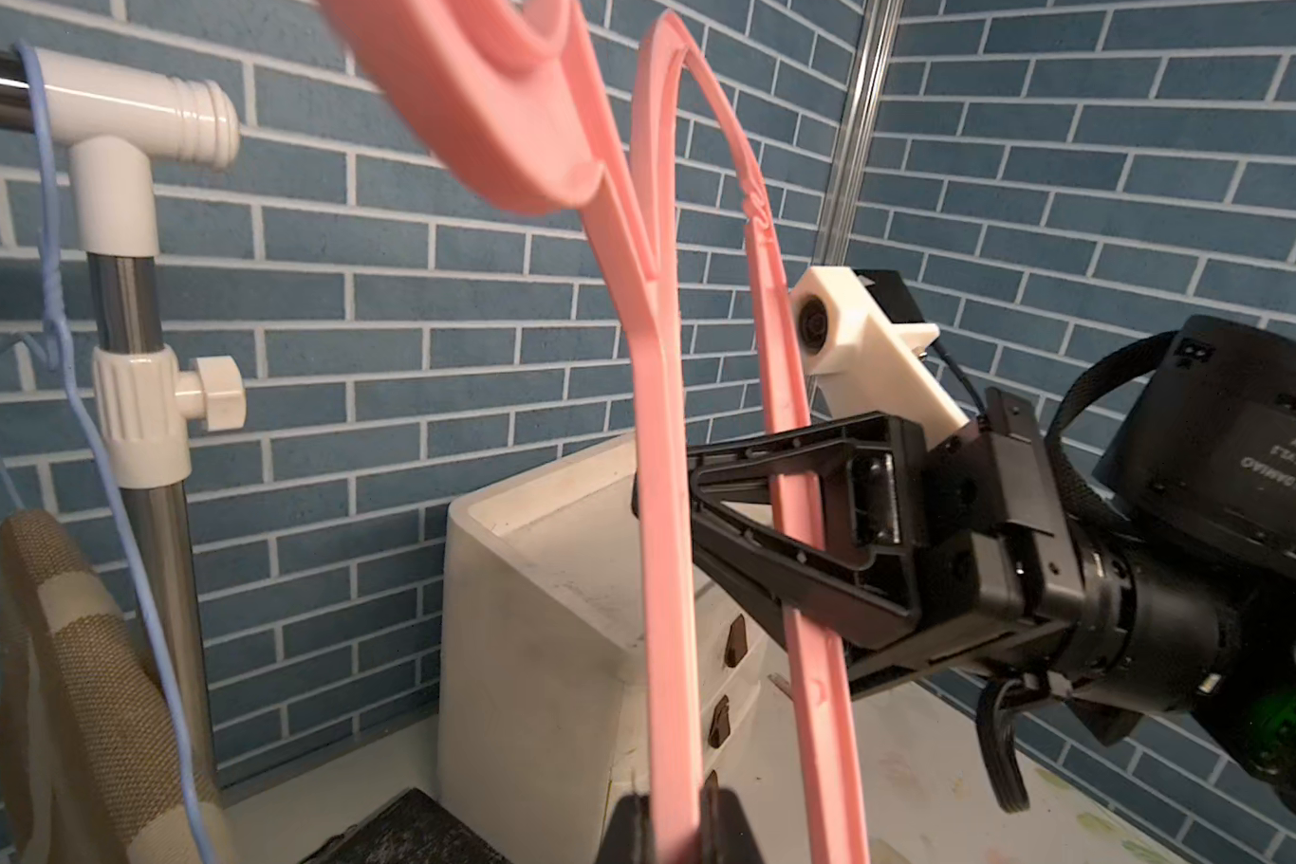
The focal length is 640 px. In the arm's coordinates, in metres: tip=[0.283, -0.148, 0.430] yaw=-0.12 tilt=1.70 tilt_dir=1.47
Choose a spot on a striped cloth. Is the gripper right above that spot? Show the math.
Striped cloth: pixel (82, 668)
Going straight down, the gripper lands at: (677, 801)
Offset right in the image ≈ -0.238 m
Offset up in the image ≈ 0.157 m
Image right, in the arm's axes = (cos(yaw), sin(yaw)) = (cos(-0.12), sin(-0.12)) = (0.993, -0.120)
Image up, in the arm's axes = (-sin(yaw), cos(yaw)) = (0.120, 0.993)
Move = offset right * image right + offset up * image up = -0.238 * (0.993, -0.120) + 0.157 * (0.120, 0.993) = (-0.217, 0.184) m
Goal = tip + move = (0.283, -0.148) + (-0.217, 0.184) = (0.066, 0.036) m
Length of the move = sqrt((-0.217)^2 + 0.184^2) = 0.285 m
Lined up (within 0.02 m)? 0.285 >= 0.02, so no
